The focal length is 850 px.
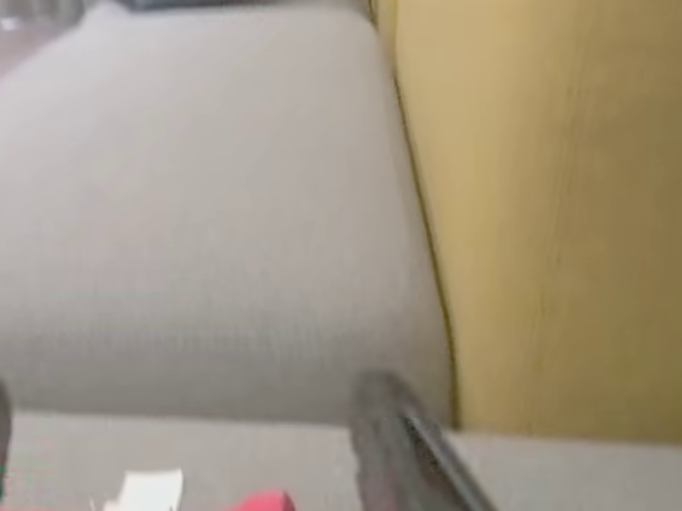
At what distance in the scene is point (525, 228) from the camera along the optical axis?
48.9 centimetres

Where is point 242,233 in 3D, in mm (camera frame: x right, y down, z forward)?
(-74, -16, 638)

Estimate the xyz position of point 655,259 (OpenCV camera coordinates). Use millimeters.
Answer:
(151, 4, 458)

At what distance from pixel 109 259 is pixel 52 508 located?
11.29 inches

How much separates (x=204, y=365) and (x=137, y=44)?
2.656 ft

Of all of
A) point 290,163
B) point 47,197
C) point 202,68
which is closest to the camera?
point 47,197

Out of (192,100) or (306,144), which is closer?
(306,144)

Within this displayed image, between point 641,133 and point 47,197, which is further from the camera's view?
point 47,197

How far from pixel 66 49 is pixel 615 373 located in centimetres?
102.3

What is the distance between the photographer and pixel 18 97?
38.35 inches

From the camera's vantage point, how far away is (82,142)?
0.805m

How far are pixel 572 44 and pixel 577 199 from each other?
2.94 inches

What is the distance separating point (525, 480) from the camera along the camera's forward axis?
378 millimetres

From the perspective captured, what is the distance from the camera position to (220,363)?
0.546 metres

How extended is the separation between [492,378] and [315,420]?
4.40 inches

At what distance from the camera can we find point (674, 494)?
0.378 m

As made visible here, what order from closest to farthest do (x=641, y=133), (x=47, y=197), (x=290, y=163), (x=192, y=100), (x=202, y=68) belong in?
(x=641, y=133) → (x=47, y=197) → (x=290, y=163) → (x=192, y=100) → (x=202, y=68)

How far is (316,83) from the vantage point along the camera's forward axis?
3.422 feet

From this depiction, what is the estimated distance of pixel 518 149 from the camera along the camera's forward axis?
1.591 feet

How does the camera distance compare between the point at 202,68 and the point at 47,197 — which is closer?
the point at 47,197

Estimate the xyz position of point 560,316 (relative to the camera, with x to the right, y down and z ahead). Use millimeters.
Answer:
(115, 34, 487)

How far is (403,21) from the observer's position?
4.194 ft

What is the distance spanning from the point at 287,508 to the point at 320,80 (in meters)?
0.821
